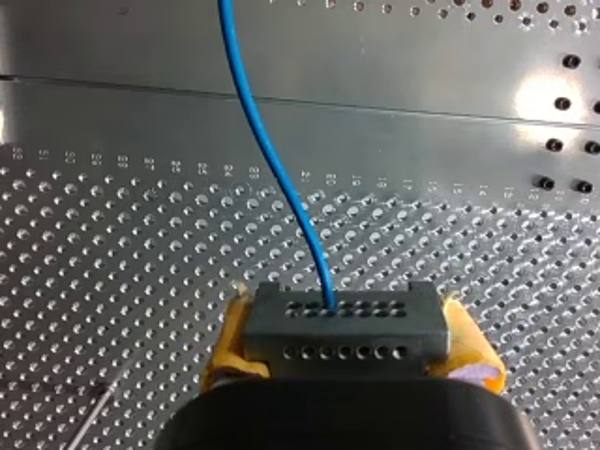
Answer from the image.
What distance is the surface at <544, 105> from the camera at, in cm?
Close to 41.4 cm.
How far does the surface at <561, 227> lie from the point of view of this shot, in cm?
Its depth is about 44.0 cm.
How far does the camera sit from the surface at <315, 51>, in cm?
I'd estimate 41.3 cm.
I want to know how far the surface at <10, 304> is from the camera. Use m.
The camera is 0.485 m from the surface at <10, 304>.
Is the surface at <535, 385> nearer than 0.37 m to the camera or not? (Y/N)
N
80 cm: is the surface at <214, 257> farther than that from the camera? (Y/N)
N
